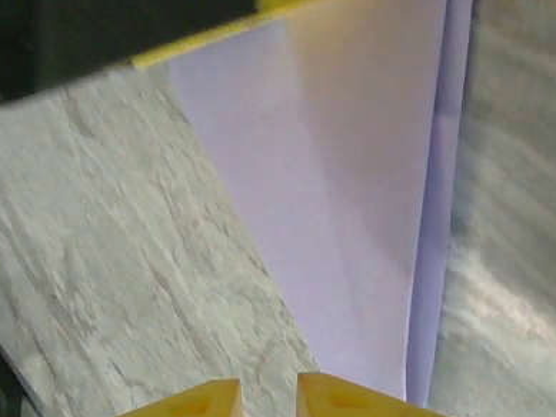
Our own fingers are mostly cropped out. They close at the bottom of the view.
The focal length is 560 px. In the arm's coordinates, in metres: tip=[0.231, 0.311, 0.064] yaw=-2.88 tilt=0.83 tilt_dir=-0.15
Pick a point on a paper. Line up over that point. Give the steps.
Paper: at (309, 109)
Spot straight below the gripper: (424, 320)
Gap right in the picture ≈ -0.031 m
Gap up in the picture ≈ 0.049 m
Picture right, in the arm's axes = (cos(yaw), sin(yaw)) = (cos(-2.88), sin(-2.88)) = (-0.966, -0.259)
Picture up, in the arm's axes = (-sin(yaw), cos(yaw)) = (0.259, -0.966)
Move = gap right · picture right + gap up · picture up = -0.031 · (-0.966, -0.259) + 0.049 · (0.259, -0.966) = (0.043, -0.039) m
New position = tip + move = (0.231, 0.311) + (0.043, -0.039) = (0.274, 0.272) m
Distance to move = √(0.043² + (-0.039)²) = 0.058 m
Lined up already (within 0.02 m)? 0.058 ≥ 0.02, so no
